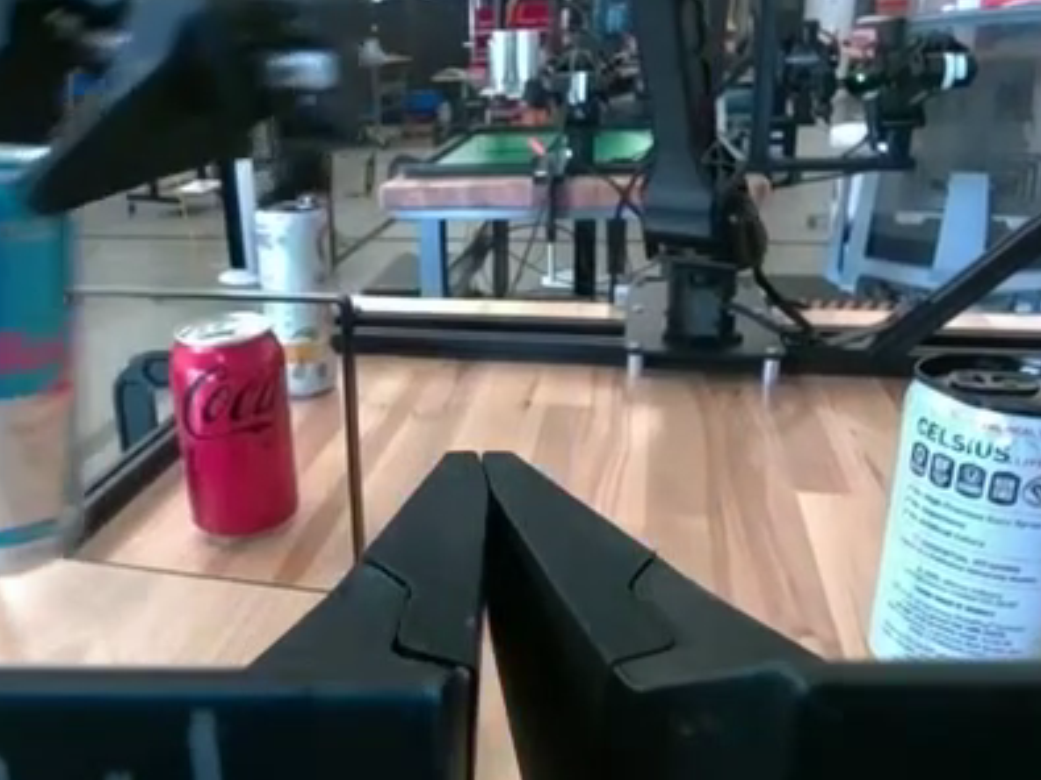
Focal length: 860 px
If the red can near (227,351) is going to bump into the white can near (1008,438) by moving sideways, it has to move which way in the picture, right or left?
A: left B: right
Answer: B
The white can near (1008,438) should sit in the middle of the final image. Trimming is not allowed, only adding canvas: which side, right or left?
A: left B: right
Answer: B
Compared with the white can near (1008,438), does the red can near (227,351) need the focus ring turned more toward infinity?
A: yes B: no
Answer: A
